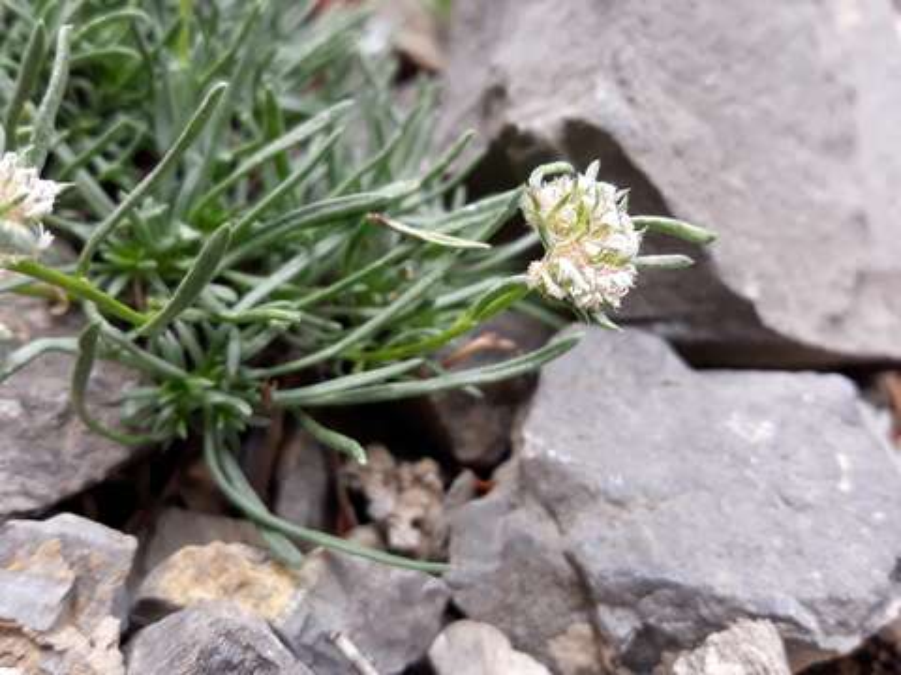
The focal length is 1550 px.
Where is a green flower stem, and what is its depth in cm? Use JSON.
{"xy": [79, 289], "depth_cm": 17.1}
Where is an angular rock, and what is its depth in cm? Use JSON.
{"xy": [216, 582], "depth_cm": 18.9}
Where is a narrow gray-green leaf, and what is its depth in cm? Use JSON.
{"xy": [152, 175], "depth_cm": 17.9}
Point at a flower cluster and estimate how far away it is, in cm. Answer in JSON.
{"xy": [582, 239], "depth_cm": 16.7}
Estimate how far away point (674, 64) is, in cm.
23.7
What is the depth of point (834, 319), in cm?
24.1
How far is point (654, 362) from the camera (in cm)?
22.3
